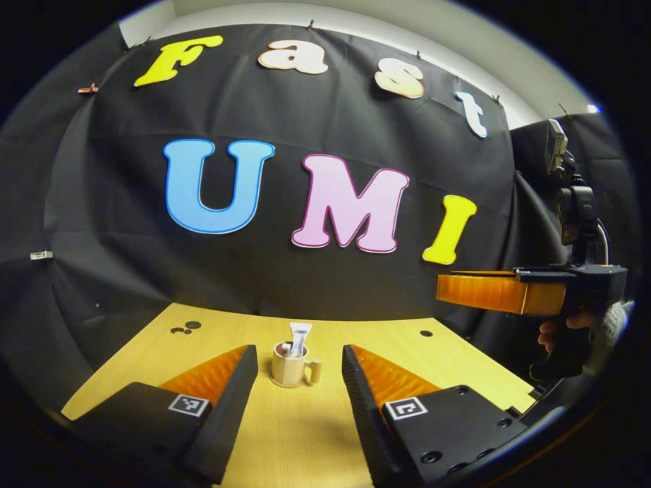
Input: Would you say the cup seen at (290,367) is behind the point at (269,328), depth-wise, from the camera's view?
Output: Nope
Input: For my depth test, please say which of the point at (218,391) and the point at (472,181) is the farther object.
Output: The point at (472,181)
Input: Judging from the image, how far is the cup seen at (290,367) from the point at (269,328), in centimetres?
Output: 30.8 centimeters
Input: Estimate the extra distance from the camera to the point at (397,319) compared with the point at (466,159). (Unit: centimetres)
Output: 17.9 centimeters
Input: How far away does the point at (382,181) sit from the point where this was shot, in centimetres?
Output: 69.3 centimeters
